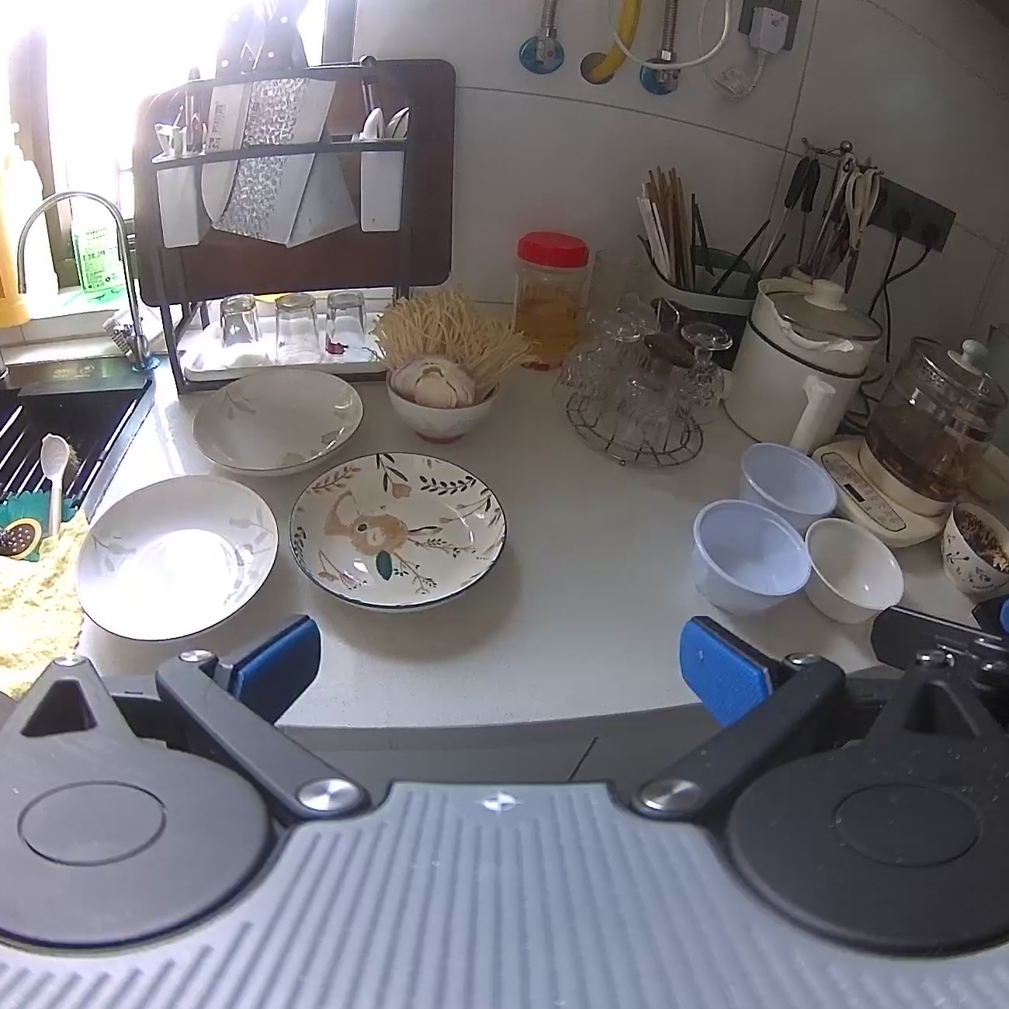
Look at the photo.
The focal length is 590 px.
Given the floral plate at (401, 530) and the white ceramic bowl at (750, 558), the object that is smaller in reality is the white ceramic bowl.
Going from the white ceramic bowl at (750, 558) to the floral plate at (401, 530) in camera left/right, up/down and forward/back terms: 33.2 centimetres left, 3.2 centimetres up and 2.9 centimetres back.
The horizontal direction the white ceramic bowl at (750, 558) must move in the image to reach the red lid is left.
